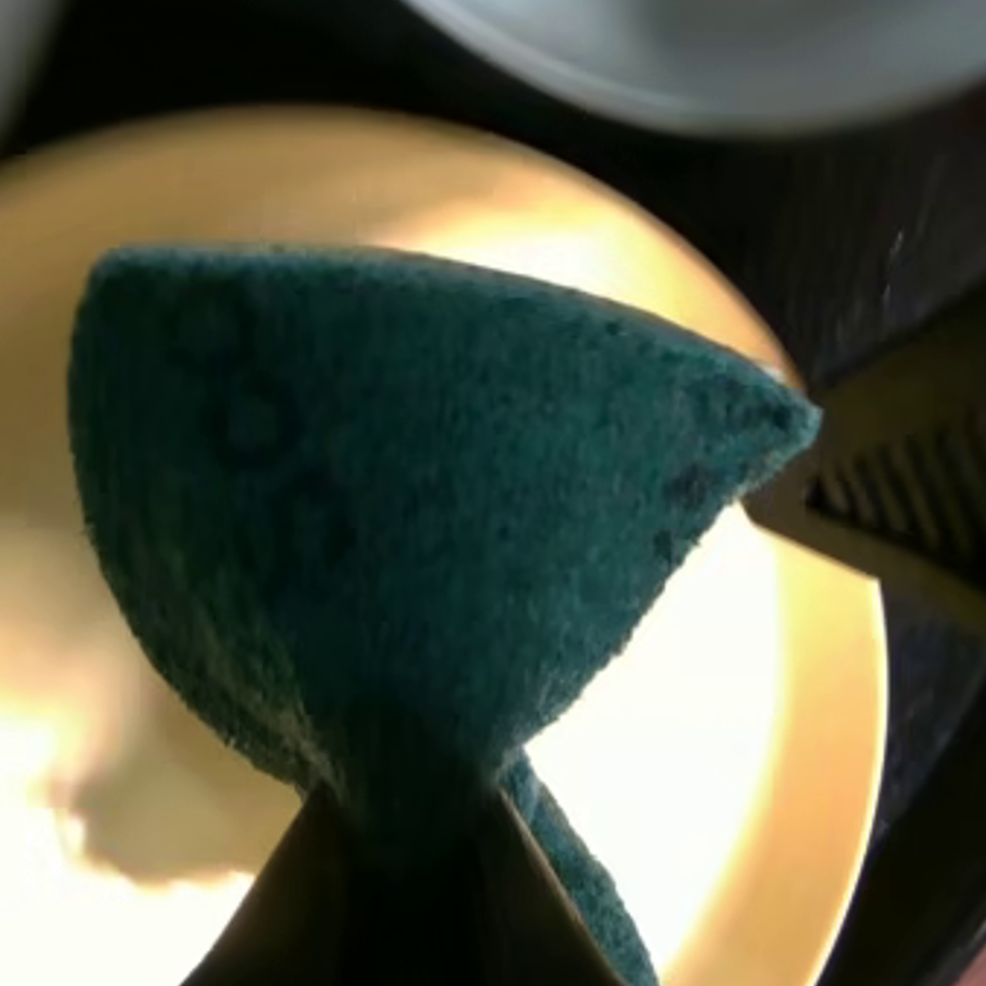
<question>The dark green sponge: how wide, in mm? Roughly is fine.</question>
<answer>60 millimetres.</answer>
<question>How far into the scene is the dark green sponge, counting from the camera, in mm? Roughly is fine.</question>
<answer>78 millimetres.</answer>
